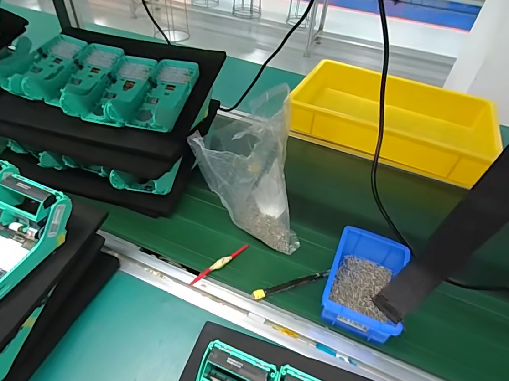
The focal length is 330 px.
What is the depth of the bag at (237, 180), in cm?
49.8
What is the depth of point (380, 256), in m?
0.44
